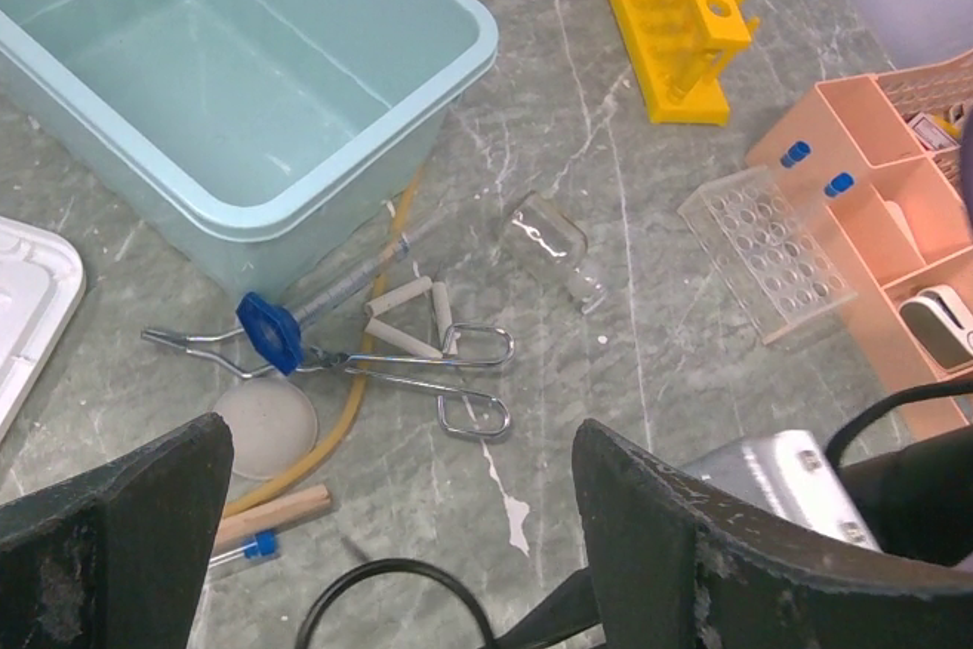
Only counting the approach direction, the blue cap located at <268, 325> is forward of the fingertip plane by 172 millimeters.
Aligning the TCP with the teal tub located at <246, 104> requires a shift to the left.
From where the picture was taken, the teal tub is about 481 millimeters away.
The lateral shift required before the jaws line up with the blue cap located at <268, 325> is 89 millimeters to the left.
